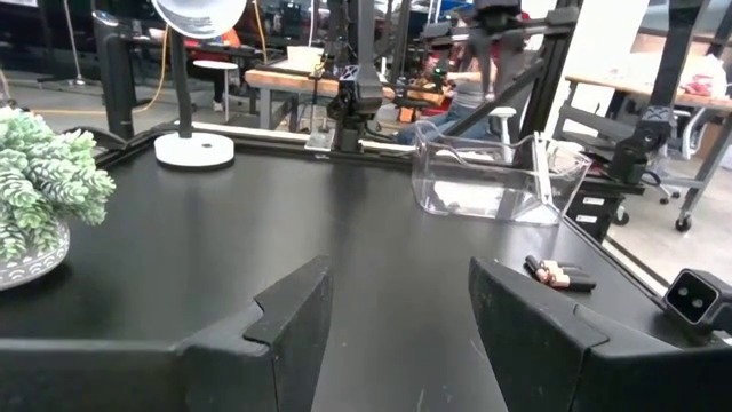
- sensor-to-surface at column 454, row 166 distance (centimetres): 65.6
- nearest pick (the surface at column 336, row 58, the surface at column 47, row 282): surface at column 47, row 282
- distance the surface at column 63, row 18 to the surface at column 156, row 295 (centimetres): 531.0
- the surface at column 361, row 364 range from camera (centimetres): 34.9
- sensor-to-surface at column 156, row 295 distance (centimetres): 40.5
